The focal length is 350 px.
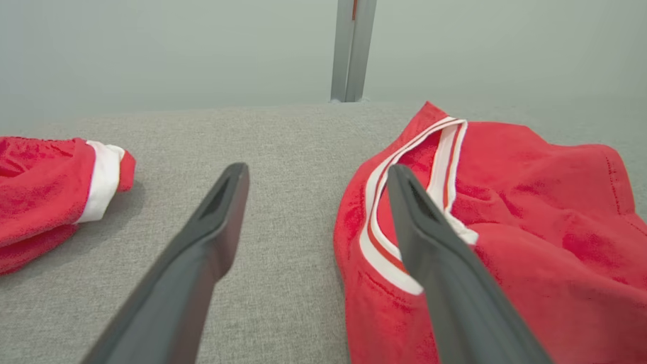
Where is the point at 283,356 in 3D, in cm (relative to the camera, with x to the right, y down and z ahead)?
(-2.1, 9.0, 18.2)

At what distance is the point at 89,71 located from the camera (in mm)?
604

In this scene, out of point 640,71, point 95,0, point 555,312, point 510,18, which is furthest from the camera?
point 640,71

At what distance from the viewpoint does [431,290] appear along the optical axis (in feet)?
0.27

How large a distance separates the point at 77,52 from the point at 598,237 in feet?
2.52

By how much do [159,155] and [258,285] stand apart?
0.17m

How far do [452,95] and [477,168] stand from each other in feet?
2.01

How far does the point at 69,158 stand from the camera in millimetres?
218

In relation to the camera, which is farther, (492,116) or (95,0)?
(95,0)

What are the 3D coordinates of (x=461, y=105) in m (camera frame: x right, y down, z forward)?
(0.183, -0.102, 0.462)

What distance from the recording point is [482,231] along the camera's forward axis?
6.33 inches

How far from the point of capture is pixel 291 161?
312 mm

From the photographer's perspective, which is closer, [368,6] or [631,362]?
[631,362]

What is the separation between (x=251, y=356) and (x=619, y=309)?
16.9 centimetres

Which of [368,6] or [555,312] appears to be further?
[368,6]

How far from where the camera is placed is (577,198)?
267mm

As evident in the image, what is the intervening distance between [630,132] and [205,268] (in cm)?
54.5

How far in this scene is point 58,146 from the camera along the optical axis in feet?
0.81

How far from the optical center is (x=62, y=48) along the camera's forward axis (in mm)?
571

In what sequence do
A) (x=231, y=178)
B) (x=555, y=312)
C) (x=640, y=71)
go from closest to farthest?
1. (x=231, y=178)
2. (x=555, y=312)
3. (x=640, y=71)

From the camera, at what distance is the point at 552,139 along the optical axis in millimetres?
386

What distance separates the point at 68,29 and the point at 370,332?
0.70 m

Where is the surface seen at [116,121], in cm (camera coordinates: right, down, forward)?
(-23.4, -6.8, 37.1)
